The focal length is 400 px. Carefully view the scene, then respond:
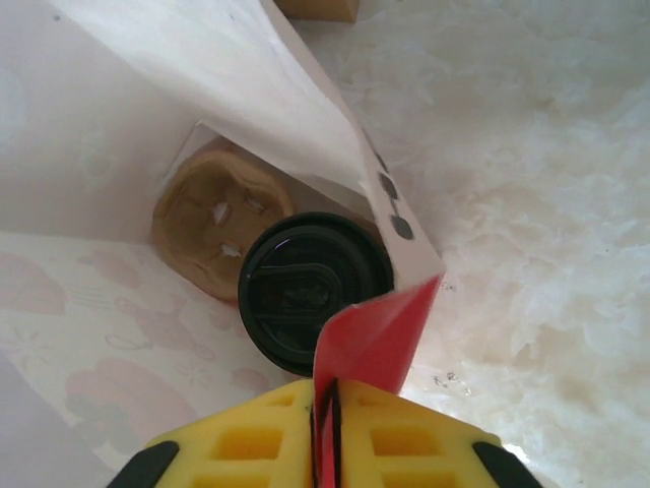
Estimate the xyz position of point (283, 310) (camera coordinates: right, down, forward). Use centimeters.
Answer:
(-2.2, 3.3, 21.1)

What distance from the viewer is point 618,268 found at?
27.9 cm

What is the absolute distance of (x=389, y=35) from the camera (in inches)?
12.81

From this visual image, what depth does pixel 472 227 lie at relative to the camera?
0.306 metres

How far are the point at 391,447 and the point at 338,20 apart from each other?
34.8cm

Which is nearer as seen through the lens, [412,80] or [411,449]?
[411,449]

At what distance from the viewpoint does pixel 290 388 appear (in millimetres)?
84

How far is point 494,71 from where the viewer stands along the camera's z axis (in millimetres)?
303

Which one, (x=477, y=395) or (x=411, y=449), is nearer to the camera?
(x=411, y=449)

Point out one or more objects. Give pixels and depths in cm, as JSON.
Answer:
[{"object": "brown pulp carrier", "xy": [208, 219], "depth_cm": 32.5}]

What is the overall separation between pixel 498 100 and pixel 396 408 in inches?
11.55

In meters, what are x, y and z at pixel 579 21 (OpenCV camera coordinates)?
(0.185, -0.164, 0.287)

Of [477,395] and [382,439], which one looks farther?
[477,395]

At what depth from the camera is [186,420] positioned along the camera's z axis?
0.177m

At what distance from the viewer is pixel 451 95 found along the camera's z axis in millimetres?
311

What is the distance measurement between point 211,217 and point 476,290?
0.217m

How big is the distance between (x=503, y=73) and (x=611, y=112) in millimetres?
80

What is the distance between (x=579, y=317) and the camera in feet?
0.934
